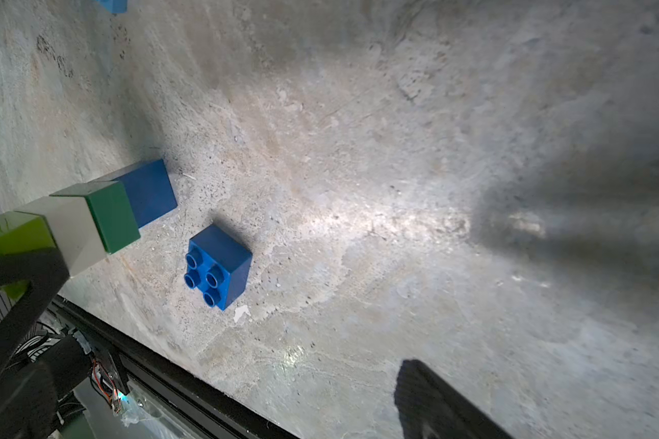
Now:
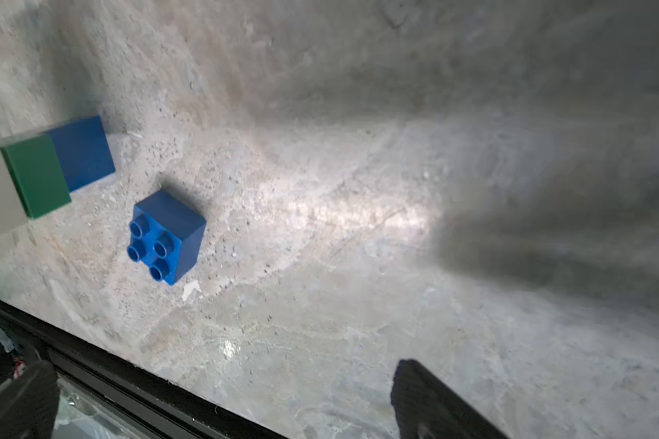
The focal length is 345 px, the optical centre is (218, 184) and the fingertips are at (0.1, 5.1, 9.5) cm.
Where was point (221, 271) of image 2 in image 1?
[267, 298]
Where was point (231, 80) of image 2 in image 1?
[269, 136]
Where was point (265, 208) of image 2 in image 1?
[304, 247]
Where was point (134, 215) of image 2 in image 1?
[190, 247]
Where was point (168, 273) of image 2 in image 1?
[219, 300]
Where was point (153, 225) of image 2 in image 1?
[206, 258]
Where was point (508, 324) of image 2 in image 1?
[541, 372]
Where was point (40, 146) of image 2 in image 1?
[115, 192]
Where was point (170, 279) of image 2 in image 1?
[221, 305]
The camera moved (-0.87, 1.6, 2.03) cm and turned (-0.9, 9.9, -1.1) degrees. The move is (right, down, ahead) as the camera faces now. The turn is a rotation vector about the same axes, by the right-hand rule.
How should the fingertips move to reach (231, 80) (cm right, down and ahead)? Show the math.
In image 1: (269, 136)
Lens distortion: small
Without the rotation = (269, 136) rotated by (0.9, -9.9, 1.1) degrees = (210, 131)
Disparity in y = 131 - 80 = 51 px
Pixels from centre = 131 - 184 = -53 px
Depth = (focal length * move down - pixels from centre * move ahead) / disparity = (345 * 1.6 - (-53) * 2.03) / 51 = (552 - (-107.59)) / 51 = 659.59 / 51 = 12.9 cm
Right of the camera ~ 0.5 cm
Down from the camera ~ -3.6 cm
Offset = (right, down, depth) - fingertips = (0.5, -3.6, 12.9) - (0.1, 5.1, 9.5) = (0.4, -8.7, 3.4) cm
Is that point where the fingertips would close? no
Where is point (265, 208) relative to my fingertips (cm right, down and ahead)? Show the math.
In image 1: (304, 247)
Lens distortion: small, but non-square pixels can throw off triangulation
Depth ~ 14.9 cm
Right of the camera = (x - centre x) * depth / focal length = (265 - 218) * 14.9 / 345 = 2.0 cm
Down from the camera = (y - centre y) * depth / focal length = (208 - 184) * 14.9 / 345 = 1.0 cm
Offset = (right, down, depth) - fingertips = (2.0, 1.0, 14.9) - (0.1, 5.1, 9.5) = (1.9, -4.1, 5.4) cm
Is that point where the fingertips would close? no
